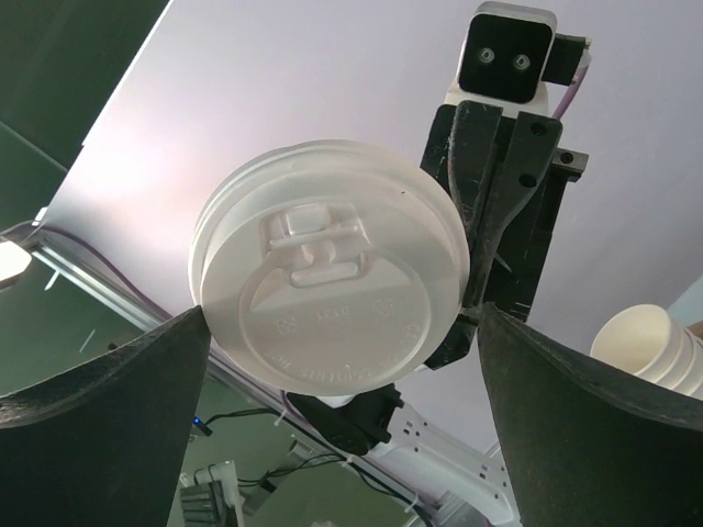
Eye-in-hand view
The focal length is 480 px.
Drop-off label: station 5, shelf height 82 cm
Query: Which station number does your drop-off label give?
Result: Station 5
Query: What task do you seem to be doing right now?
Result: I seem to be handling a lidded disposable cup next to another robot arm.
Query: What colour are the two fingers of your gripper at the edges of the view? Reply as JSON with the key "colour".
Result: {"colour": "black"}
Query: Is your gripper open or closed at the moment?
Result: My gripper is partly open, with its two fingers spread apart on either side of the round object in front of me.
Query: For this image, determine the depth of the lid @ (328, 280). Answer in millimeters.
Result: about 133 mm
